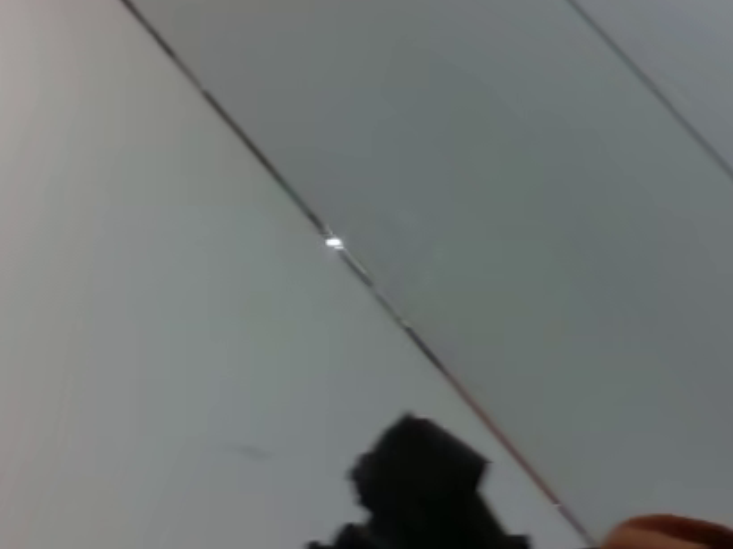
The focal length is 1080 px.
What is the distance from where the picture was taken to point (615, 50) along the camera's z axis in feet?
1.735

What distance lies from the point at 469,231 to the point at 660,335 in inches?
6.22

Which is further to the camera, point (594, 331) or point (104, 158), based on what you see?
point (104, 158)

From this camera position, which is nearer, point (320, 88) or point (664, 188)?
point (664, 188)

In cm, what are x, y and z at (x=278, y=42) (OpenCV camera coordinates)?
(-6.2, -16.4, 77.5)

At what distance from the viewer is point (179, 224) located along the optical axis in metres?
0.871

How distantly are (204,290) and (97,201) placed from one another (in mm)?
109

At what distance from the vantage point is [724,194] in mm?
519

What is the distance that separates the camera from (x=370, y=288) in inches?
34.46

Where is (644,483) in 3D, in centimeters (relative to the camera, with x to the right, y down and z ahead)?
(18.8, 14.2, 71.8)

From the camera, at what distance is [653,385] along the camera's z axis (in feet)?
2.125

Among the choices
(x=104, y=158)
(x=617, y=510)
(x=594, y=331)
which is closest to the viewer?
(x=594, y=331)

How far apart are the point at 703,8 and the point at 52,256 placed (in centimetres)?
54.7

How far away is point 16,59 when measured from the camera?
0.895 meters

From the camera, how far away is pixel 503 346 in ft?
2.506

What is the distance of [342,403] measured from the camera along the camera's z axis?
2.768ft

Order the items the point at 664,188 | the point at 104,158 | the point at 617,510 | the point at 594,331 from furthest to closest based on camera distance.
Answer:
the point at 104,158, the point at 617,510, the point at 594,331, the point at 664,188

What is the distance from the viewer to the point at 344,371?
852 mm

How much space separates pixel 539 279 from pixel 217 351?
0.279 m

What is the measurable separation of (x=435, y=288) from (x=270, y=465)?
0.182 metres

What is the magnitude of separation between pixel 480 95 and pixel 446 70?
0.028m

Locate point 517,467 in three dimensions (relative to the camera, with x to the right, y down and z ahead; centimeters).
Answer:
(11.9, 15.3, 84.6)
